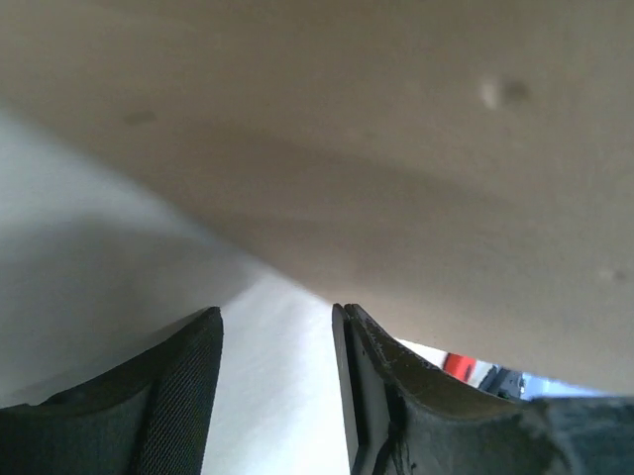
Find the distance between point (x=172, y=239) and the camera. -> 134 millimetres from the camera.
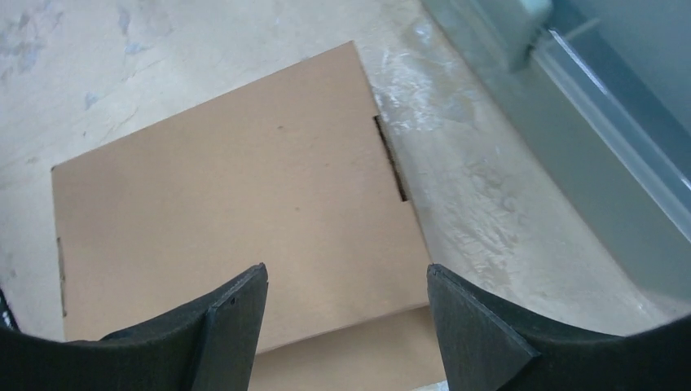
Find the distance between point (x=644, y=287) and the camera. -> 230 millimetres from the camera.
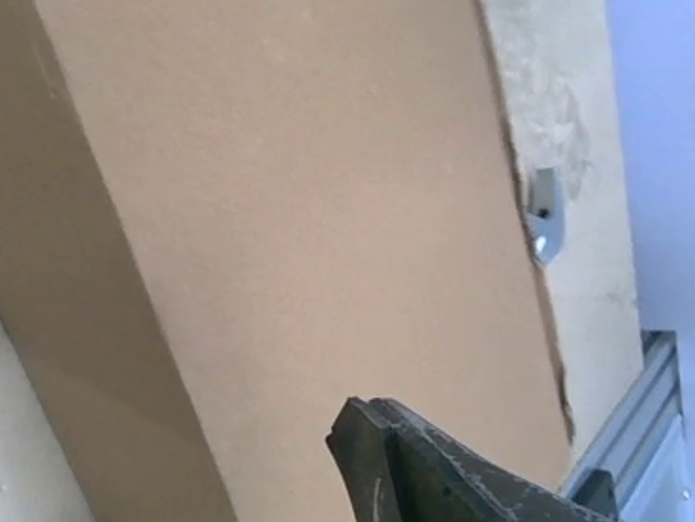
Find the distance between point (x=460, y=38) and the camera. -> 282 millimetres from the camera.
